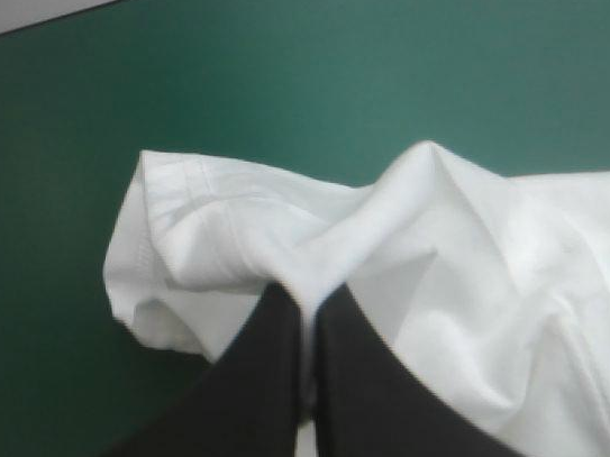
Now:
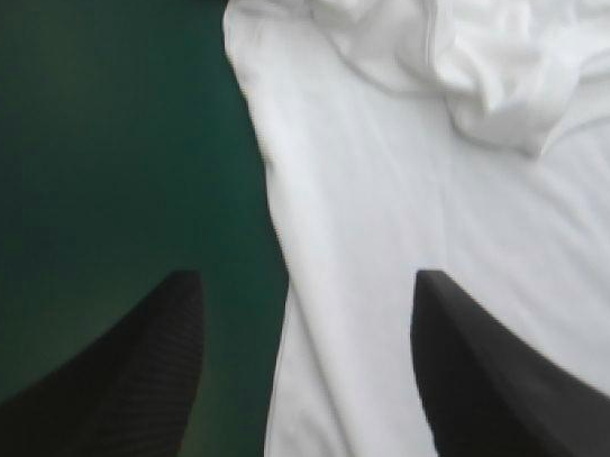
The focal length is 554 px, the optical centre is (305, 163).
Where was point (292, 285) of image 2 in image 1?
out of view
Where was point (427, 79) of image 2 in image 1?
out of view
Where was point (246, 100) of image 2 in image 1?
out of view
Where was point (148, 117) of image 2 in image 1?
out of view
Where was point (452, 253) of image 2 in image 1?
out of view
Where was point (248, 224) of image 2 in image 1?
out of view
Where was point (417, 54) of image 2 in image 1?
out of view
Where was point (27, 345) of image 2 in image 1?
out of view
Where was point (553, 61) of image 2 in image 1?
out of view
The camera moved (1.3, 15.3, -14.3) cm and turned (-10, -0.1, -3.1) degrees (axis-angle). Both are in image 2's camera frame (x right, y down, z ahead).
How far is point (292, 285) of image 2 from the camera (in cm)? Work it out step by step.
In image 1: out of view, so can't triangulate
Estimated depth ≈ 33.9 cm
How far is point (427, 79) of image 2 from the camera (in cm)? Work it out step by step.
In image 1: out of view, so can't triangulate
Estimated depth ≈ 35.5 cm
